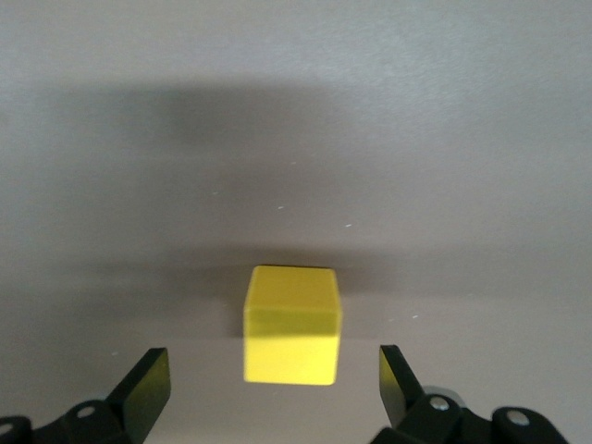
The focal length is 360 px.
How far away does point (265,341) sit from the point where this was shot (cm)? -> 19.4 cm
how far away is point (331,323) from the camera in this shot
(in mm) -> 190 mm
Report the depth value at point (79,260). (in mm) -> 231 mm
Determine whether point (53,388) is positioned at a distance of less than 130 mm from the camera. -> nope
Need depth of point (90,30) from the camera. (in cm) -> 18.7 cm
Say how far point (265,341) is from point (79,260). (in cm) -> 13.6 cm
